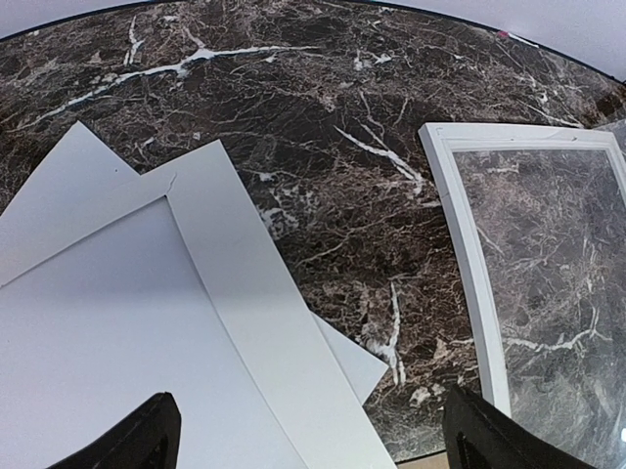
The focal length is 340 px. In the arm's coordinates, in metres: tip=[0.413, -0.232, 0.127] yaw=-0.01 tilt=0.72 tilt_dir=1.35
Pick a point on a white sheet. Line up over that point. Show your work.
White sheet: at (81, 168)
Going straight down, the gripper lands at: (281, 373)
Error right in the picture ≈ -0.152 m
Error up in the picture ≈ 0.135 m
Picture right, in the arm's axes = (cos(yaw), sin(yaw)) = (cos(-0.01), sin(-0.01)) = (1.000, -0.010)
Picture up, in the arm's axes = (-sin(yaw), cos(yaw)) = (0.010, 1.000)
Move = error right × picture right + error up × picture up = -0.152 × (1.000, -0.010) + 0.135 × (0.010, 1.000) = (-0.151, 0.137) m
Goal = tip + move = (0.413, -0.232) + (-0.151, 0.137) = (0.262, -0.095) m
Distance to move = √((-0.151)² + 0.137²) = 0.204 m
Lined up before the move (within 0.02 m)? 0.204 ≥ 0.02, so no
